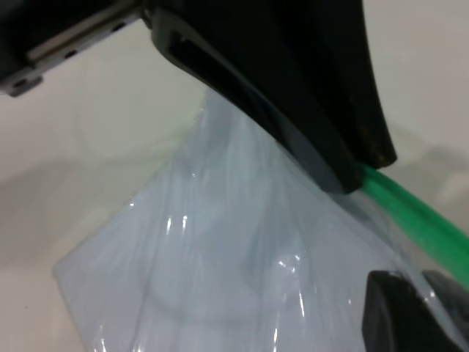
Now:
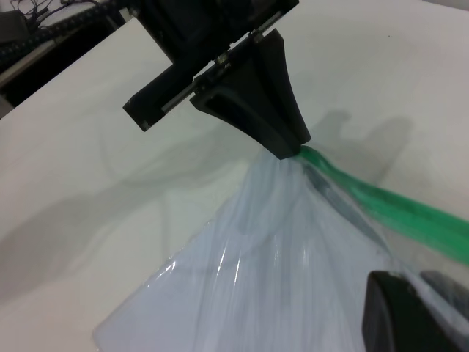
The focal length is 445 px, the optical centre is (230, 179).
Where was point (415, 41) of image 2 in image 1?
out of view
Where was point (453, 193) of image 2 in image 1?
out of view
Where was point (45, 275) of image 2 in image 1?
[52, 206]
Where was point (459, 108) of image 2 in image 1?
out of view
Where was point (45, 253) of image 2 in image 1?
[51, 183]
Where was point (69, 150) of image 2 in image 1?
[76, 76]
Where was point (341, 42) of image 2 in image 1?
out of view
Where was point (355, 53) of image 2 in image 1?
out of view
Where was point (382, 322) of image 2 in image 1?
on the gripper
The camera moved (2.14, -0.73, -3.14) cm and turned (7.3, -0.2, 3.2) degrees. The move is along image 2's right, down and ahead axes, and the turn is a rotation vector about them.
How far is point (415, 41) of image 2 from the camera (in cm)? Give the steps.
Same point in image 1: out of view, so can't triangulate
Estimated depth ≈ 42.7 cm
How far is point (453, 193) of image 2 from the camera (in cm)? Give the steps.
Same point in image 1: out of view, so can't triangulate
Estimated depth ≈ 31.1 cm
